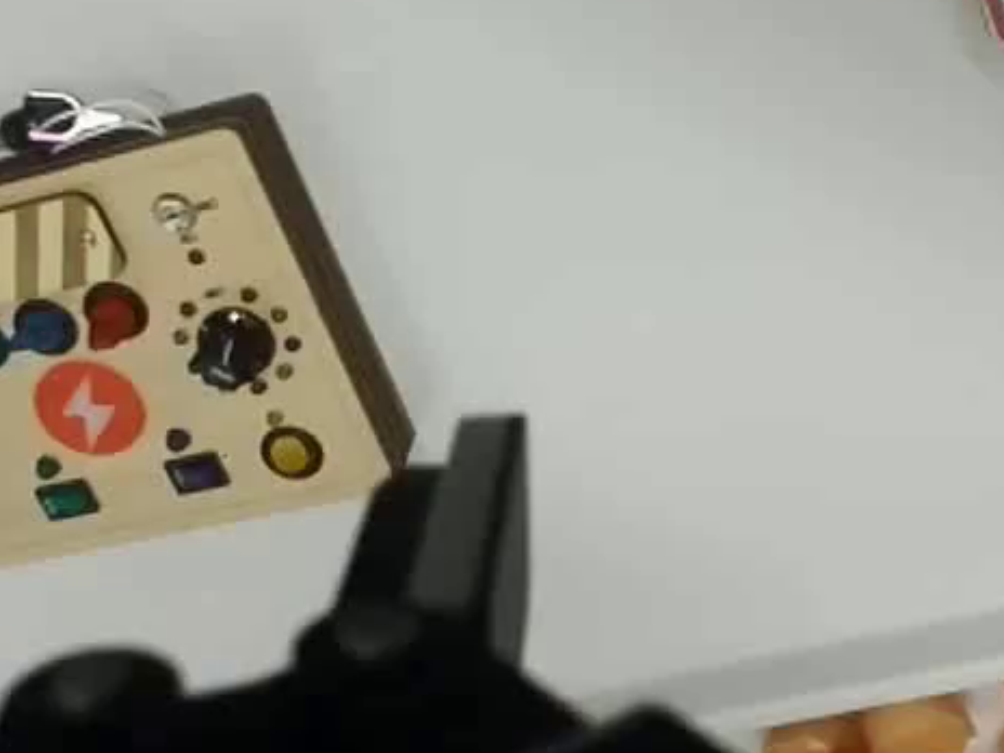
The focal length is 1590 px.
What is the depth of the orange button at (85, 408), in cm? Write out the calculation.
True span ≈ 4.0 cm
Opposite edges: (35, 408), (146, 408)
Span in pixels = 146 - 35 = 111 px
Depth = focal length · true span / span in pixels = 1590 · 4.0 / 111 = 57.3 cm
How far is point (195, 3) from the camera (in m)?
0.518
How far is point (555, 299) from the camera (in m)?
0.562
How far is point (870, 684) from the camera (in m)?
0.619
